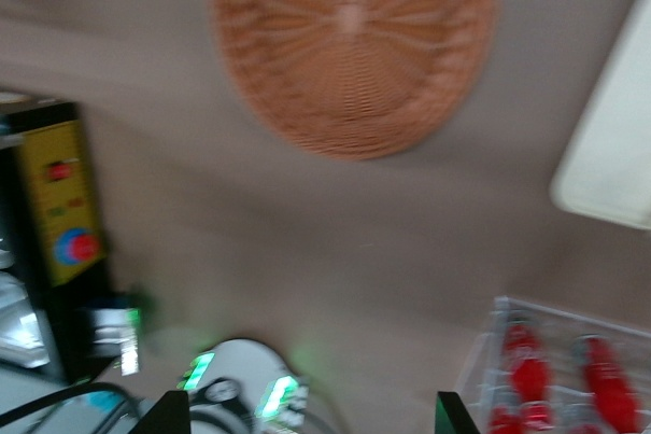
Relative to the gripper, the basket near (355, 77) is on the right.
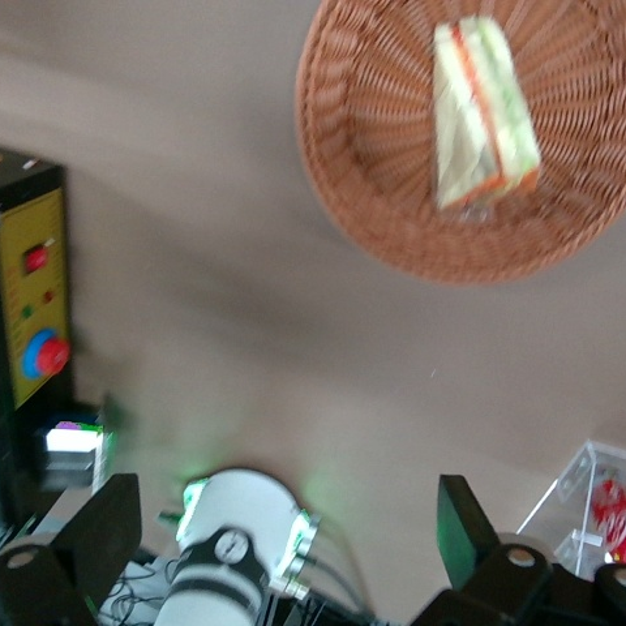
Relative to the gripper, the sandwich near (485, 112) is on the right.
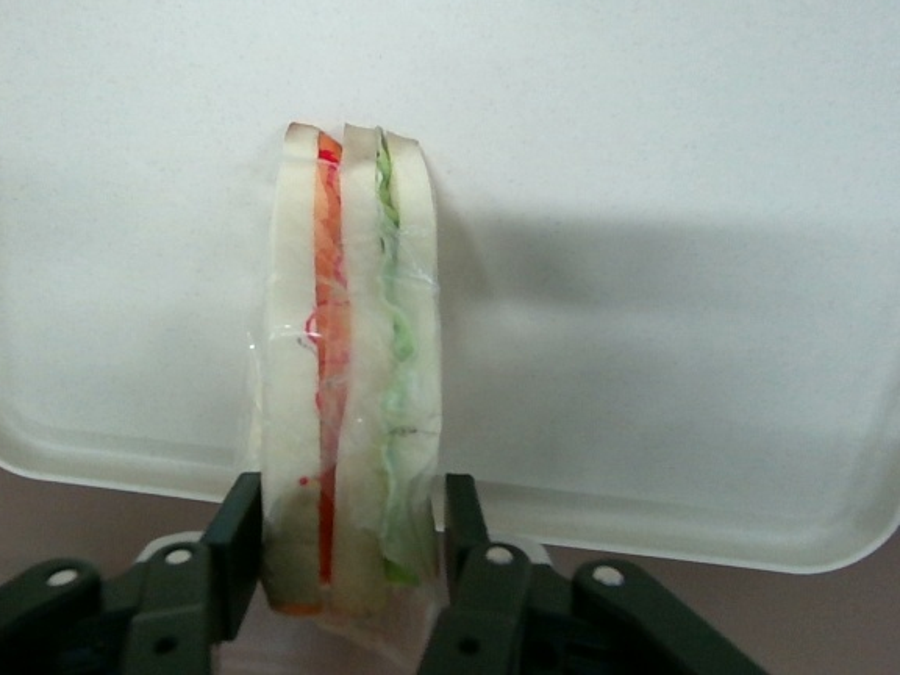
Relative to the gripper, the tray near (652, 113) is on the right.
